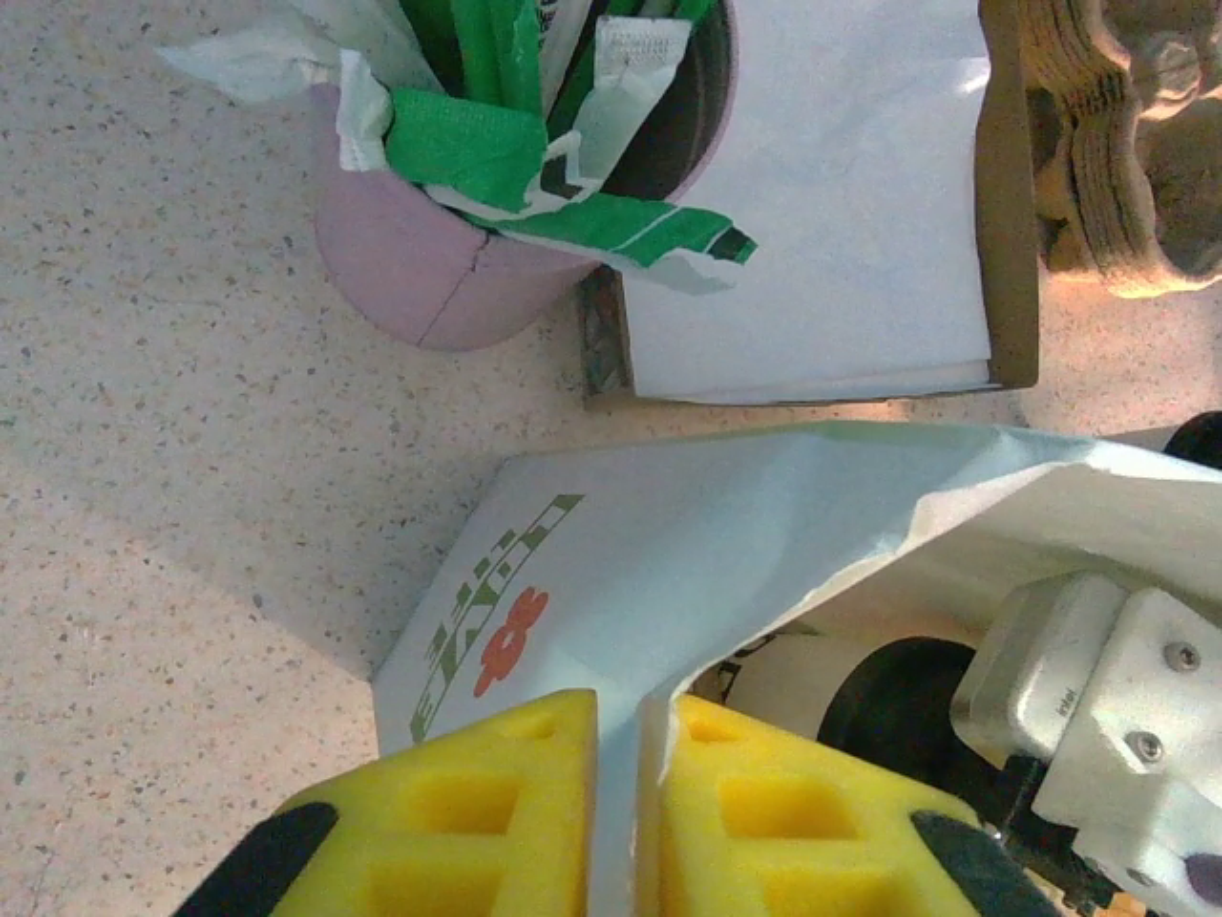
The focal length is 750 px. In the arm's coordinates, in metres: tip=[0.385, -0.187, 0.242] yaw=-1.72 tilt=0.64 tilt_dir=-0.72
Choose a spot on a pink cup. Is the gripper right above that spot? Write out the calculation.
Pink cup: pixel (443, 285)
Spot straight below the gripper: (543, 670)
Gap right in the picture ≈ -0.006 m
Gap up in the picture ≈ 0.090 m
Picture right, in the arm's axes = (cos(yaw), sin(yaw)) = (cos(-1.72), sin(-1.72)) = (-0.149, -0.989)
Picture up, in the arm's axes = (-sin(yaw), cos(yaw)) = (0.989, -0.149)
Move = gap right × picture right + gap up × picture up = -0.006 × (-0.149, -0.989) + 0.090 × (0.989, -0.149) = (0.090, -0.007) m
Target = tip + move = (0.385, -0.187) + (0.090, -0.007) = (0.475, -0.194) m
Length of the move = √(0.090² + (-0.007)²) = 0.090 m
Lined up (within 0.02 m)? 0.090 ≥ 0.02, so no
